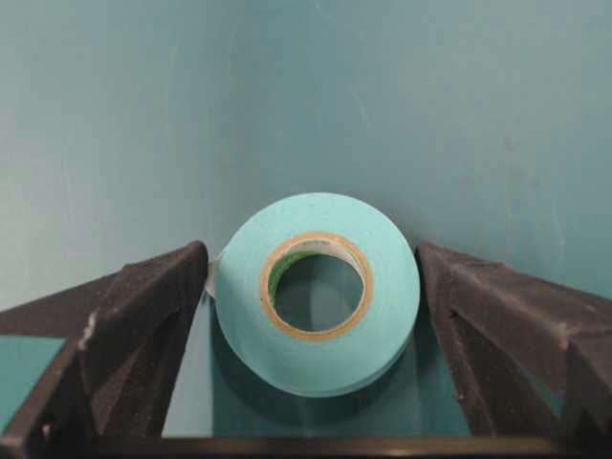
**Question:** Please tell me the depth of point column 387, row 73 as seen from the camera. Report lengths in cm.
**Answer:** 19.2 centimeters

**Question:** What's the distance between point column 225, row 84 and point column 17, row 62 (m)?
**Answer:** 0.075 meters

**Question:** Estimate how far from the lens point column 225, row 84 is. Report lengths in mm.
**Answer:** 199 millimeters

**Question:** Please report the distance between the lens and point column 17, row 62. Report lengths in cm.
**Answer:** 21.3 centimeters

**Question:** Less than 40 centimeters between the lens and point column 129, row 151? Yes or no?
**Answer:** yes

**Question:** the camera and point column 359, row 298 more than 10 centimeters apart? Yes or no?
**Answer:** yes

